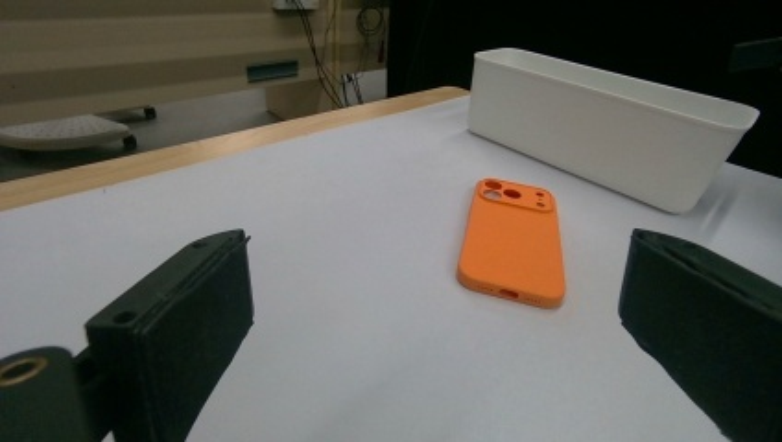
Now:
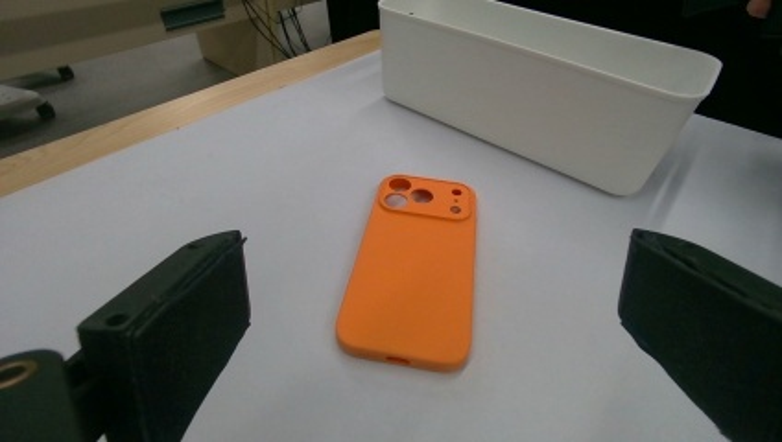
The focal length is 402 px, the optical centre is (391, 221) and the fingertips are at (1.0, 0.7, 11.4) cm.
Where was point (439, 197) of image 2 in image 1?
[526, 196]
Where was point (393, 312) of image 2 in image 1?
[502, 262]
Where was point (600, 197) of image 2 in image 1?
[656, 213]
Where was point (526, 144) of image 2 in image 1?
[592, 168]
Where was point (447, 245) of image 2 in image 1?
[537, 226]
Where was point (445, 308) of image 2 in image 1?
[542, 264]
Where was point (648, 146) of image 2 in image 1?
[699, 168]
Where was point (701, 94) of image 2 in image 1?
[744, 127]
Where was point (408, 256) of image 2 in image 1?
[508, 230]
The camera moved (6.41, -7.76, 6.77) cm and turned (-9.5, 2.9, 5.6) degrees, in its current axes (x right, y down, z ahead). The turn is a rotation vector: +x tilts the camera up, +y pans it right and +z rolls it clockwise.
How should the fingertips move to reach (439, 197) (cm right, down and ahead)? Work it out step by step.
Same point in image 1: (526, 196)
Lens distortion: small
With the camera's turn undone = (526, 196) rotated by (9.5, -2.9, -5.6) degrees = (501, 116)
Disparity in y = 116 - 197 = -81 px
Pixels from centre = 116 - 221 = -105 px
Depth = (focal length · move down - pixels from centre · move ahead) / disparity = (402 · (-7.76) - (-105) · 6.77) / (-81) = (-3119.52 - (-710.85)) / (-81) = -2408.67 / (-81) = 29.7 cm
Right of the camera = (x - centre x) · depth / focal length = (439 - 391) · 29.7 / 402 = 3.5 cm
Down from the camera = (y - centre y) · depth / focal length = (197 - 221) · 29.7 / 402 = -1.8 cm
From the fingertips = (right, down, depth) - fingertips = (3.5, -1.8, 29.7) - (1.0, 0.7, 11.4) = (2.5, -2.5, 18.3) cm
Between the fingers? no
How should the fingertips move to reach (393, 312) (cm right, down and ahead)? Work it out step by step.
Same point in image 1: (502, 262)
Lens distortion: small
With the camera's turn undone = (502, 262) rotated by (9.5, -2.9, -5.6) degrees = (480, 185)
Disparity in y = 185 - 312 = -127 px
Pixels from centre = 185 - 221 = -36 px
Depth = (focal length · move down - pixels from centre · move ahead) / disparity = (402 · (-7.76) - (-36) · 6.77) / (-127) = (-3119.52 - (-243.72)) / (-127) = -2875.8 / (-127) = 22.6 cm
Right of the camera = (x - centre x) · depth / focal length = (393 - 391) · 22.6 / 402 = 0.1 cm
Down from the camera = (y - centre y) · depth / focal length = (312 - 221) · 22.6 / 402 = 5.1 cm
From the fingertips = (right, down, depth) - fingertips = (0.1, 5.1, 22.6) - (1.0, 0.7, 11.4) = (-0.9, 4.4, 11.2) cm
Between the fingers? no
